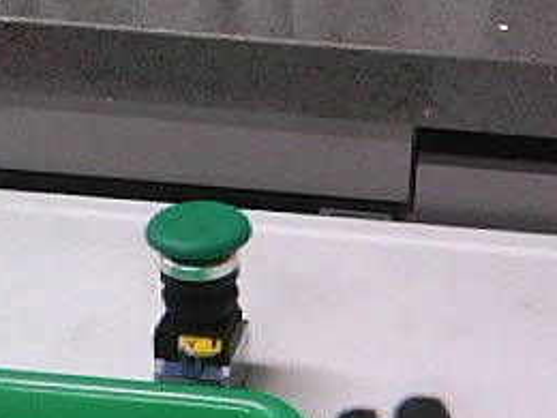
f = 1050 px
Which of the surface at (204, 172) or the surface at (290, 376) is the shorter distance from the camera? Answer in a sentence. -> The surface at (290, 376) is closer.
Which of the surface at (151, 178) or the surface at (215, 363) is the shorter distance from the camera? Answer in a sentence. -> The surface at (215, 363) is closer.
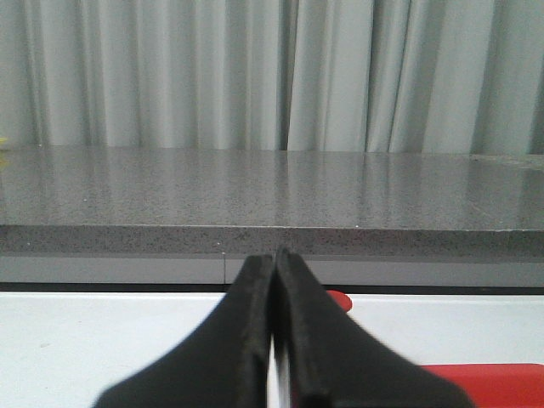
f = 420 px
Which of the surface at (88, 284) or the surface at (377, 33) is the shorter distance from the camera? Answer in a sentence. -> The surface at (88, 284) is closer.
